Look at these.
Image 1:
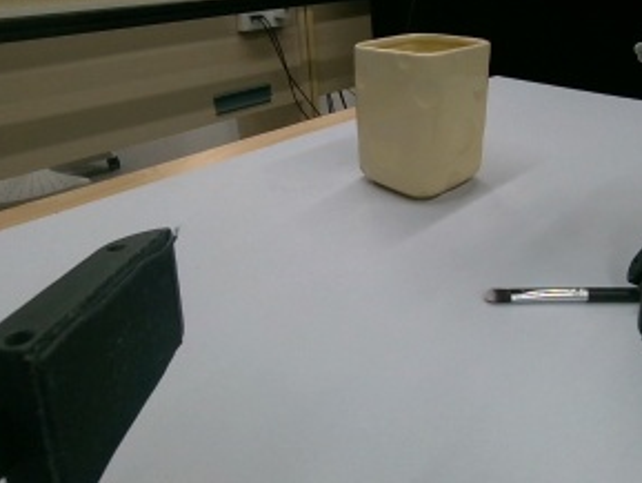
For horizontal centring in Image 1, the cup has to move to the left.
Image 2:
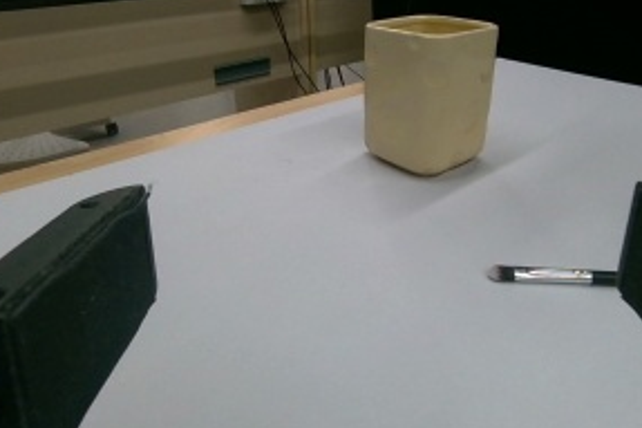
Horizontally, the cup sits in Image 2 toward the right.
